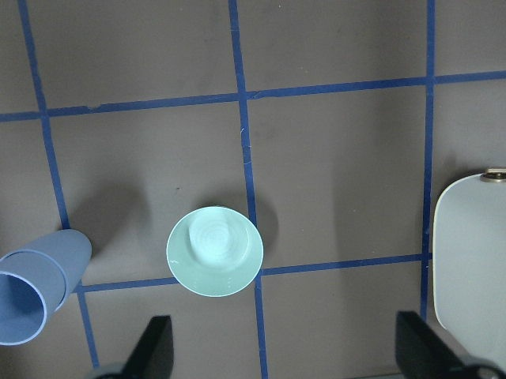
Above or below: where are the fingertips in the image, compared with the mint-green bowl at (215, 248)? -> below
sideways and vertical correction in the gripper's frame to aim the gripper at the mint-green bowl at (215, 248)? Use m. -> left by 0.067 m; down by 0.054 m
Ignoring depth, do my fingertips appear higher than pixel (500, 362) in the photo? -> yes
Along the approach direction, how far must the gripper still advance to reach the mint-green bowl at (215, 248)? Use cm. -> about 32.8 cm
